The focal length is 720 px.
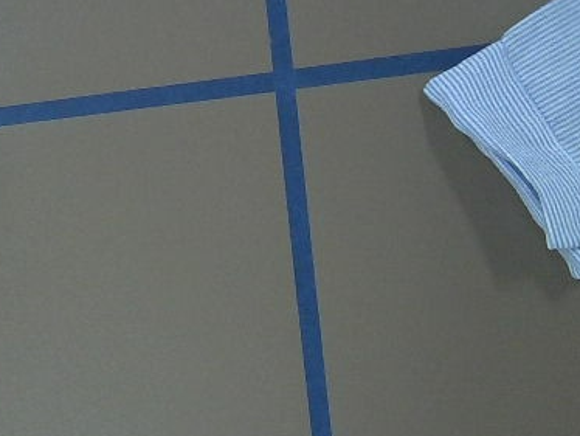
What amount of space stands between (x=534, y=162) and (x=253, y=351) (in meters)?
0.16

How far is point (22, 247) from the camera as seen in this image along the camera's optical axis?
0.36 meters

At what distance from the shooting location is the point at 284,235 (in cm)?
35.8

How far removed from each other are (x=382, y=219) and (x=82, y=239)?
0.15 meters

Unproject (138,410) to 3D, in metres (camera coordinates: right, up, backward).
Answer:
(-0.077, -0.098, -0.364)

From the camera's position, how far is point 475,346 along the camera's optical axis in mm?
356

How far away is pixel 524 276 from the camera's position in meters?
0.35

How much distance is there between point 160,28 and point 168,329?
5.98 inches

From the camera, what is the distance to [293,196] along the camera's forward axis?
0.36 metres

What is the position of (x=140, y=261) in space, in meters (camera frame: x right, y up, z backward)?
(-0.076, -0.022, -0.362)

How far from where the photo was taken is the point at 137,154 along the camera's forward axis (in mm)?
360

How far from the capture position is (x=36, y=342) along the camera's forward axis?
14.39 inches

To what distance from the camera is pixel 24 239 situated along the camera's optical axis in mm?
364

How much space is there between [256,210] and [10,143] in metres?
0.13

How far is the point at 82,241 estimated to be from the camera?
36.3 centimetres

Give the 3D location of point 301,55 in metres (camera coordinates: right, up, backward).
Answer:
(0.006, 0.080, -0.355)

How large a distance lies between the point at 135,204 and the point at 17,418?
0.13m

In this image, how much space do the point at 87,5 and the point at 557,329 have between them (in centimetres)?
28.0
